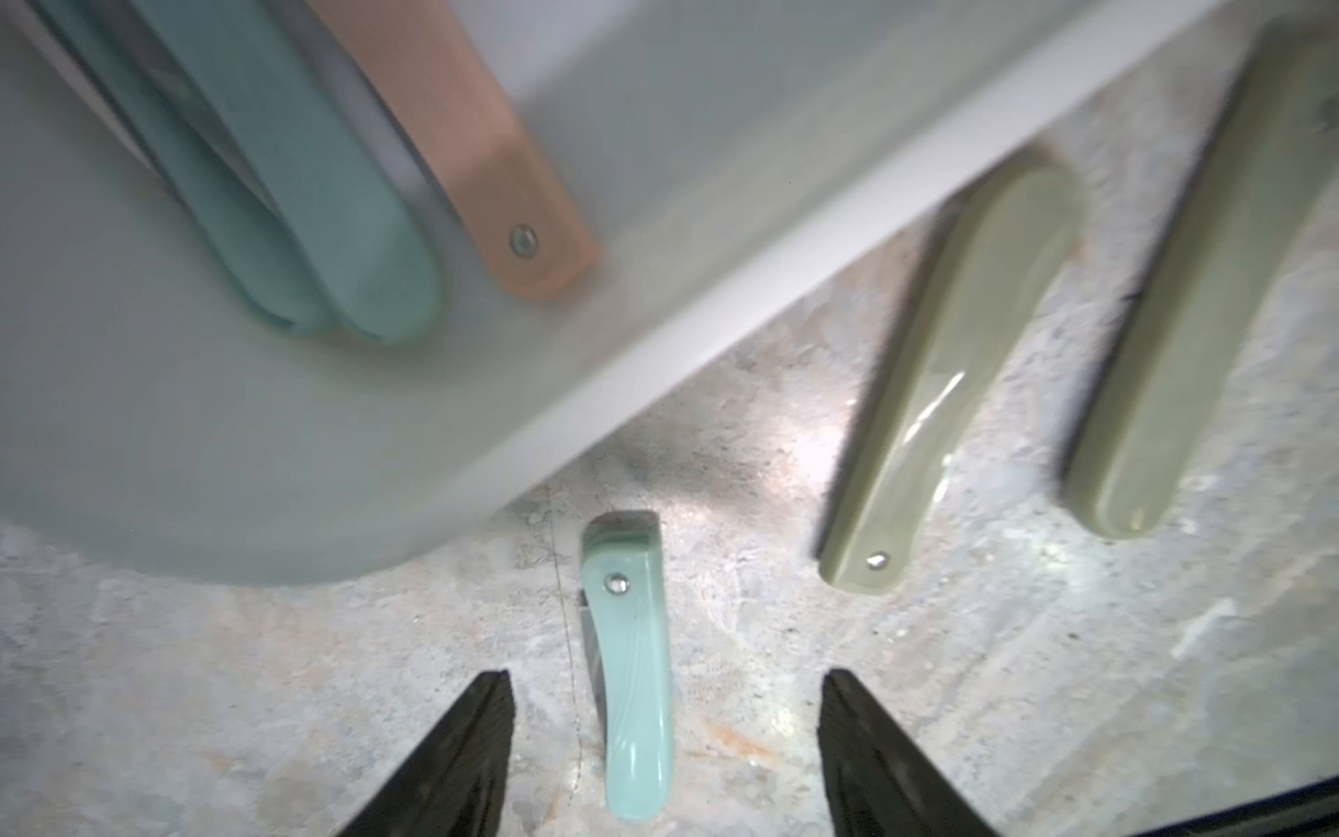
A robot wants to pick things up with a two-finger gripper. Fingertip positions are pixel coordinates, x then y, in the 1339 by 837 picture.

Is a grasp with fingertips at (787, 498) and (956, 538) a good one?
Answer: Yes

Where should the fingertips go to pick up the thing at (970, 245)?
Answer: [[840, 372], [1002, 420]]

